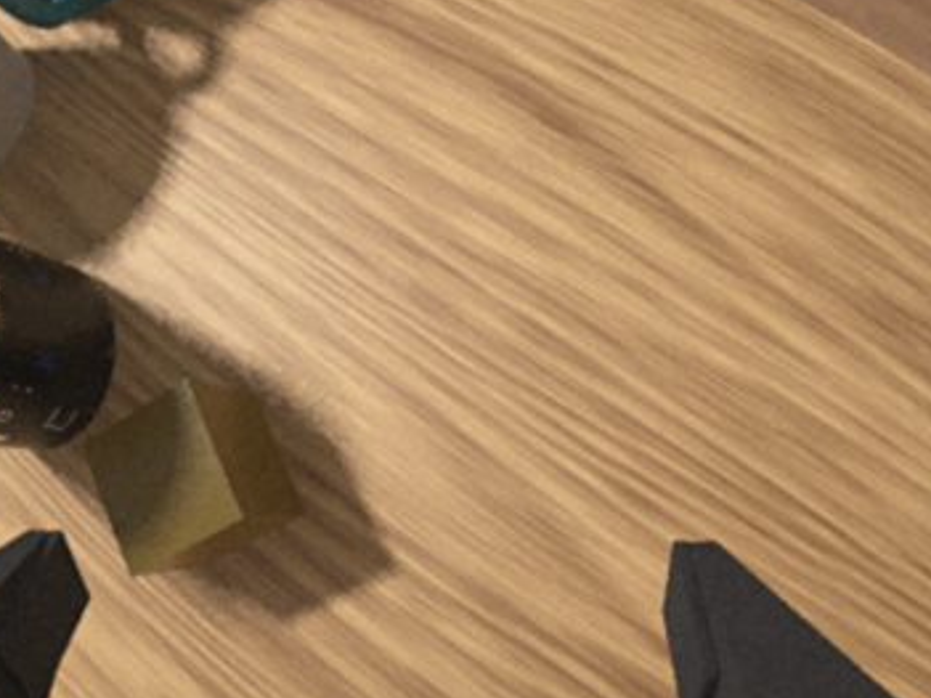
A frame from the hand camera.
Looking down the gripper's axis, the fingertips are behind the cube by 8.0 cm.
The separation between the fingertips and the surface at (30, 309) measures 16.1 cm.
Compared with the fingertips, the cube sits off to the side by 6.0 cm left.
